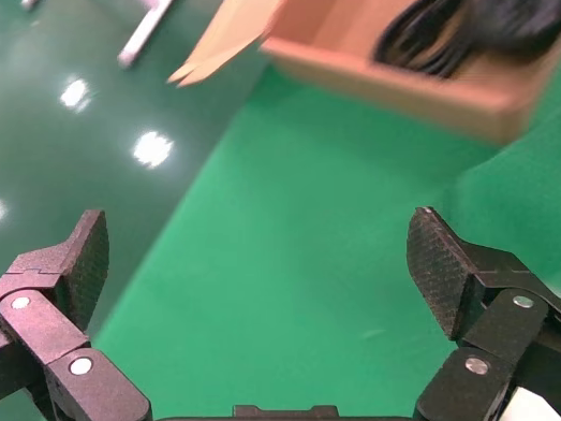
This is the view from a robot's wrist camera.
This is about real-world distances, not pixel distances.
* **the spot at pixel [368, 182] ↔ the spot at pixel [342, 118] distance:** 0.056 meters
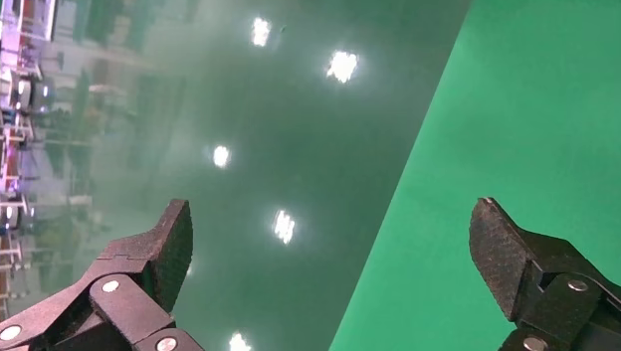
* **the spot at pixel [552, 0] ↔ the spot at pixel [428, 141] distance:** 0.129 meters
